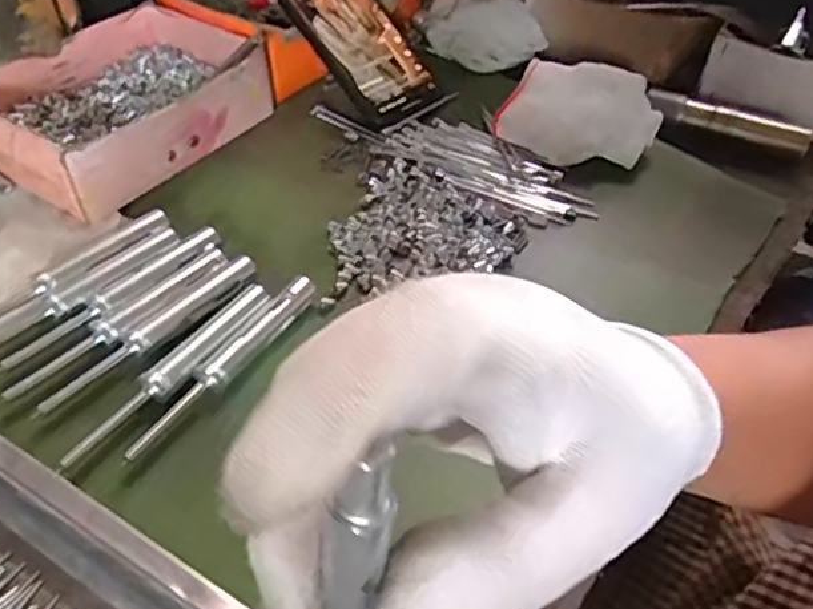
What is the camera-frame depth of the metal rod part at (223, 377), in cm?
41.2
